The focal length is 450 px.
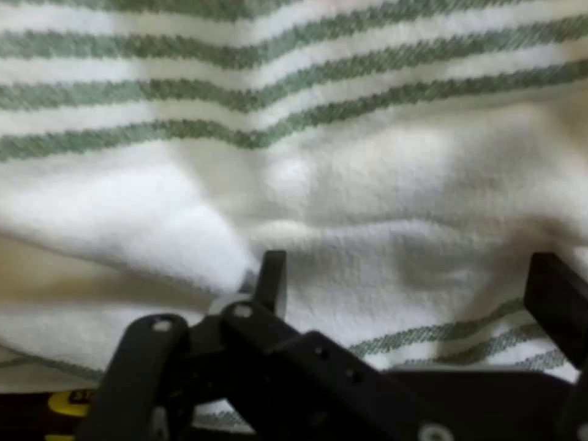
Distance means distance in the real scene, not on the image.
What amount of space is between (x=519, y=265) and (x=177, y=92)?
12.4cm

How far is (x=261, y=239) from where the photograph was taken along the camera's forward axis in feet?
0.492

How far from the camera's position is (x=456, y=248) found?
14.5cm

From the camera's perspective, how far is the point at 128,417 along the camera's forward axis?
0.083 meters

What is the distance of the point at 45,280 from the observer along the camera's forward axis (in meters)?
0.153

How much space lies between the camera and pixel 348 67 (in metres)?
0.127

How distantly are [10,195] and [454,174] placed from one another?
0.407 feet

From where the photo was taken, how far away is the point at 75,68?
11.5cm

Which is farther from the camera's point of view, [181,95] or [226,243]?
[226,243]

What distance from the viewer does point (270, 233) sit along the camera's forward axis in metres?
0.149

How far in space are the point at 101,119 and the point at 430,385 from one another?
0.104 m

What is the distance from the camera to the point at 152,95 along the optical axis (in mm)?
126

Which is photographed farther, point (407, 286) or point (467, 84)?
point (407, 286)

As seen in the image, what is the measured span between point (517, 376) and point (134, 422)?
76mm

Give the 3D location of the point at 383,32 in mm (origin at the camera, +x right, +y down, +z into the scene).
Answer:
(25, -52, 123)

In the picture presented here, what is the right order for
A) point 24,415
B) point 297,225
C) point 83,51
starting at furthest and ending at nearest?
point 24,415, point 297,225, point 83,51

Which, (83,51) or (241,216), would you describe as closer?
(83,51)

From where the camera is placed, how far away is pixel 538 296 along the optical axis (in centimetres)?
14.7

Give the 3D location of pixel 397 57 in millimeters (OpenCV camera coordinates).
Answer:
(29, -45, 124)

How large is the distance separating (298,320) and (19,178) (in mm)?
95

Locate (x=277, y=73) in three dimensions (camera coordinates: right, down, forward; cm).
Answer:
(-0.4, -4.1, 12.6)

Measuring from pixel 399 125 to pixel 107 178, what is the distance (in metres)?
0.086

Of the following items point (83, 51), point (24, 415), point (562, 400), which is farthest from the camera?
point (24, 415)
